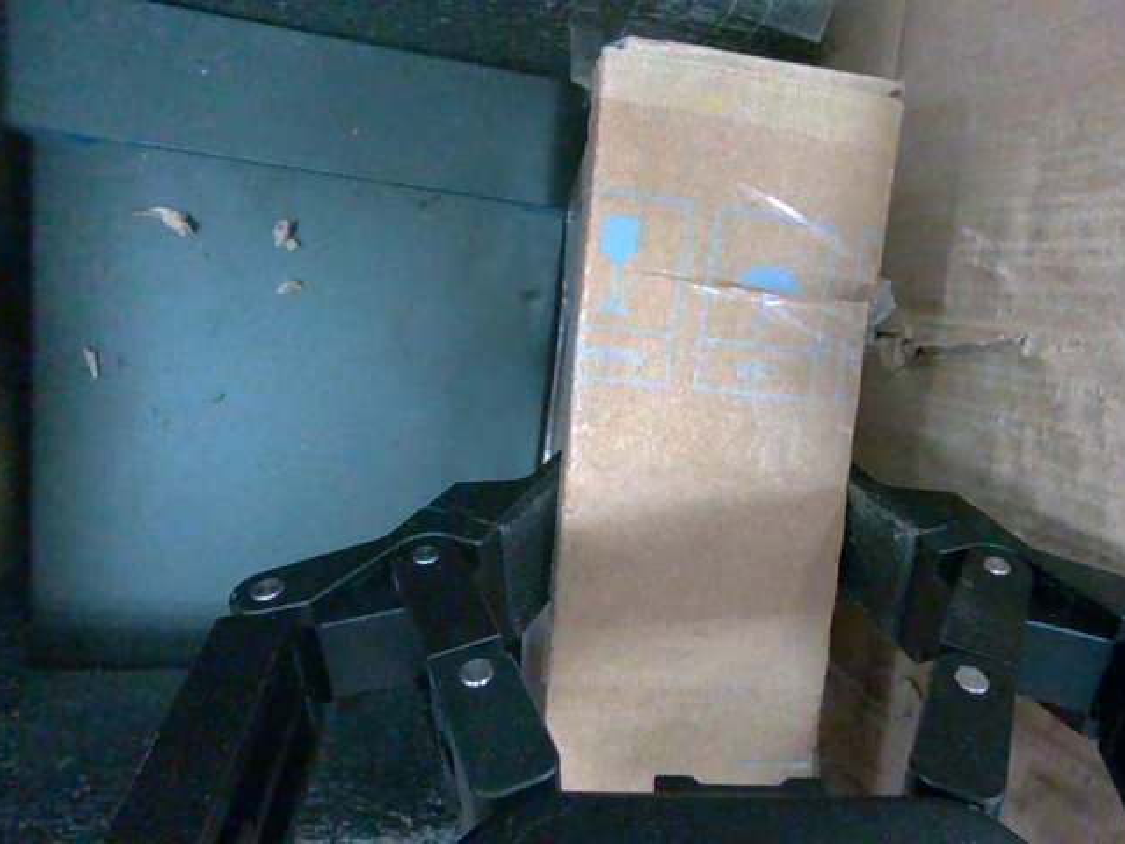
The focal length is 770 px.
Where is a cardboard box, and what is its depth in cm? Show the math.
Pixel: (737, 171)
Endpoints: (655, 773), (752, 59)
Apparent size = sqrt((752 - 655)^2 + (773 - 59)^2) = 721 px
True size: about 13.0 cm
Distance = focal length * true size / apparent size = 770 * 13.0 / 721 = 13.9 cm
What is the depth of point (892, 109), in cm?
13.8
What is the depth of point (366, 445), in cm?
29.1
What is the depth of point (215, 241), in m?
0.27
